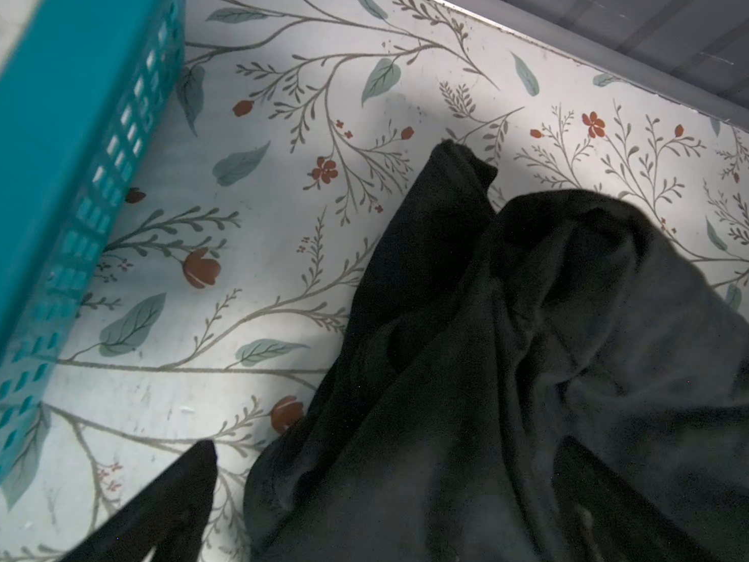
How far are the fingers' ends from the turquoise basket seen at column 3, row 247 (centimeters)?
approx. 9.0 cm
